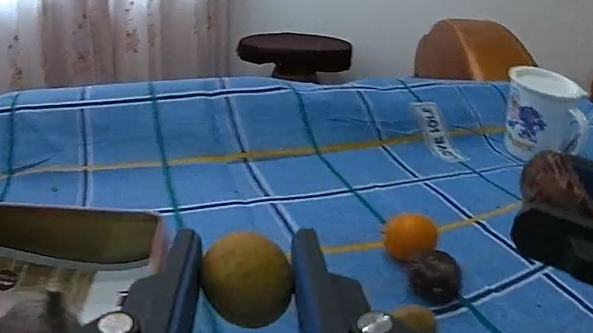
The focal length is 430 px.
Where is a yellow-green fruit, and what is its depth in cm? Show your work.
Location: (248, 276)
Opposite edges: (210, 303), (284, 254)
Size in the image = √((284 − 210)² + (303 − 254)²) = 89 px
Actual size ≈ 2.4 cm
Depth = focal length × actual size / size in the image = 430 × 2.4 / 89 = 11.6 cm
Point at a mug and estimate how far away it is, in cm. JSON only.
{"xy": [541, 118], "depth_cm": 41.1}
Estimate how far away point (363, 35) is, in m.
2.50
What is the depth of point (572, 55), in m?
2.13
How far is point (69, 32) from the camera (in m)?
1.33
